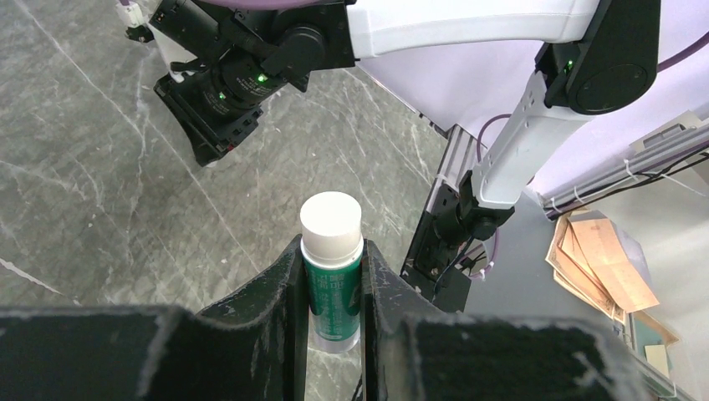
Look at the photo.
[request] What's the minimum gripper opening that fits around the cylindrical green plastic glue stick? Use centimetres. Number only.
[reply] 1.6
